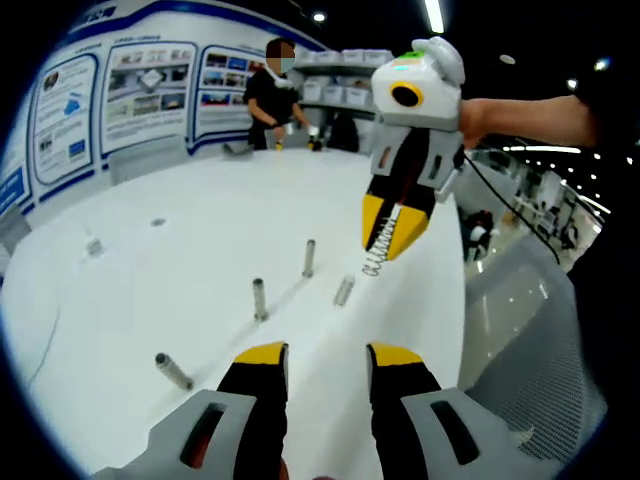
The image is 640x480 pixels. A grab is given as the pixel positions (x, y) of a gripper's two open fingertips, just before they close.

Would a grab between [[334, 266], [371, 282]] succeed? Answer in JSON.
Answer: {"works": false, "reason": "misses"}

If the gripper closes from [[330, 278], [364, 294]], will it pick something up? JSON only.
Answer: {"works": true}

